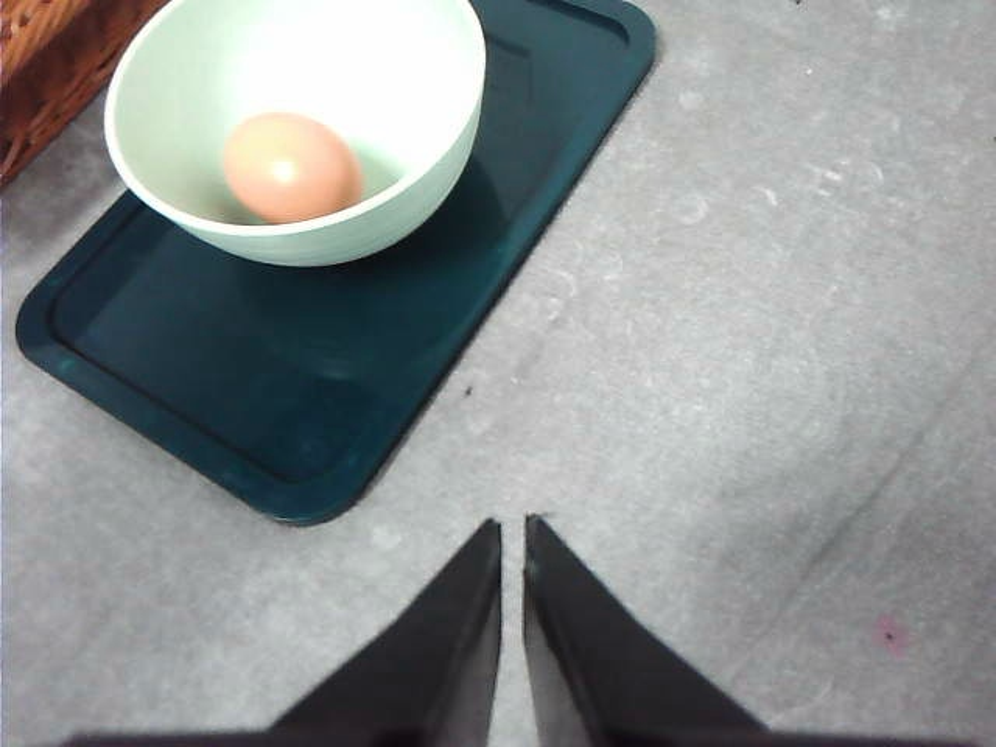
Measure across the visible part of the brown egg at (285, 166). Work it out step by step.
True size ≈ 4.7 cm
Edges: (224, 177), (353, 155)
Apparent size = √((353 − 224)² + (177 − 155)²) = 131 px
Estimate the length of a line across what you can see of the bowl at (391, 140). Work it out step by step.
True size ≈ 12.1 cm
Edges: (105, 133), (475, 133)
Apparent size = 475 − 105 = 370 px
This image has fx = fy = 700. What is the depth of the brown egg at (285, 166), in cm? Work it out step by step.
Distance from the camera = focal length × true size ÷ apparent size = 700 × 4.7 ÷ 131 = 25.1 cm
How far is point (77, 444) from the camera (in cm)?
26.2
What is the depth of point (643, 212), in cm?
28.6
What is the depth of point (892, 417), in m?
0.245
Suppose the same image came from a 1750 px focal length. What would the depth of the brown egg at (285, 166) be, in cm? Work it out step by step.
Distance from the camera = focal length × true size ÷ apparent size = 1750 × 4.7 ÷ 131 = 62.8 cm
